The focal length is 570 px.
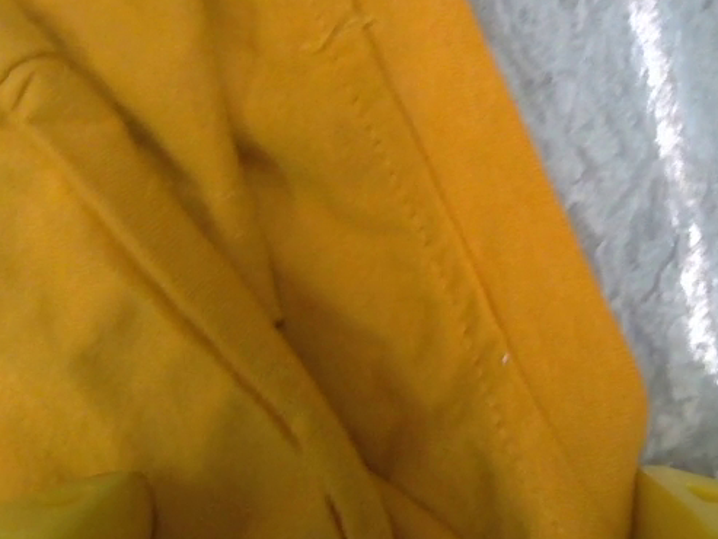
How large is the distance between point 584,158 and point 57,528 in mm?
91

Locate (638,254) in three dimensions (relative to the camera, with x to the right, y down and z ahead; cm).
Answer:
(4.4, -0.2, 8.9)

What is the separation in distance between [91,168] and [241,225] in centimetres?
2.4

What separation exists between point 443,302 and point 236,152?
41mm

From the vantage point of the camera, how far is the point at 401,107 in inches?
3.61

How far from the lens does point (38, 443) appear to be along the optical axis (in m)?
0.09

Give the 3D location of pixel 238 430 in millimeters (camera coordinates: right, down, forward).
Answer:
(-19, 25, 88)

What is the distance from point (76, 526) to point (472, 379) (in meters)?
0.06

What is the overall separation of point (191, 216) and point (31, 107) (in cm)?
2.8

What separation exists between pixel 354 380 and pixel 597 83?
0.06 meters

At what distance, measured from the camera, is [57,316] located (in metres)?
0.09

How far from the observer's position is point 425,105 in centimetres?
9.1

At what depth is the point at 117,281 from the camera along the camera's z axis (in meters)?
0.09

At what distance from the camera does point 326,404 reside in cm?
9.1

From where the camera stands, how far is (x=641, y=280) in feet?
0.29

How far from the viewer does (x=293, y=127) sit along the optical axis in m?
0.09

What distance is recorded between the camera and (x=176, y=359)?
0.290 ft

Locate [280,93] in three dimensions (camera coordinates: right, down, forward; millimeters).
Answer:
(-13, -28, 93)
